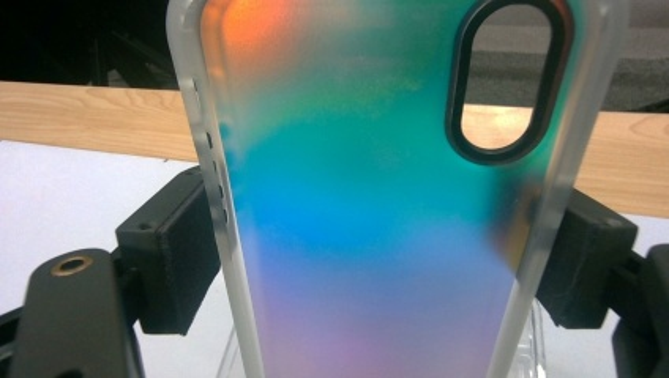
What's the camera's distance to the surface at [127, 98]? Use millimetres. 379
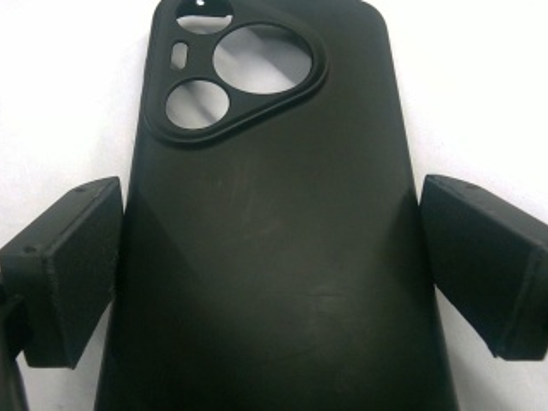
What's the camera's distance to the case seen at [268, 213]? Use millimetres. 86
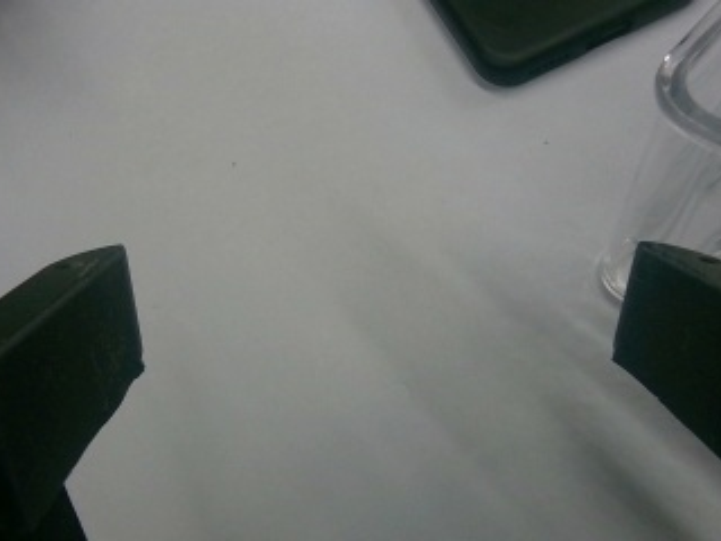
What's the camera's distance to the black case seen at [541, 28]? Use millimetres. 163
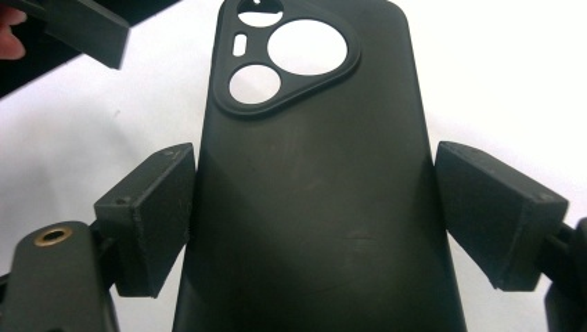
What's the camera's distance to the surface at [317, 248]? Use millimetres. 78
